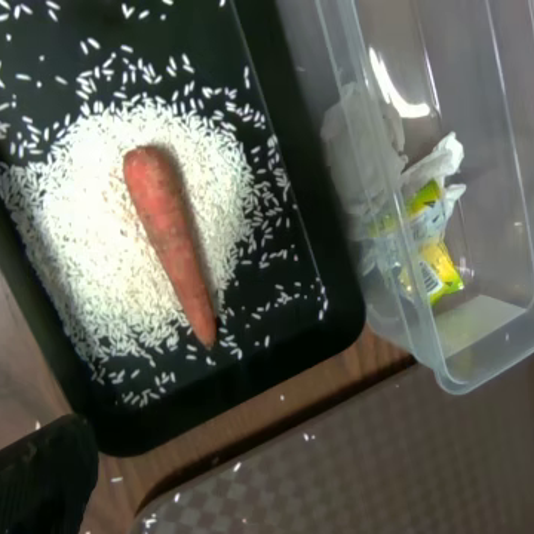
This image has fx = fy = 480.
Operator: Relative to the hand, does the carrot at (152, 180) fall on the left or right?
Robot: Pretty sure it's left.
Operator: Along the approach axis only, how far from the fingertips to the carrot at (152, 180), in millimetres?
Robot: Around 194 mm forward.
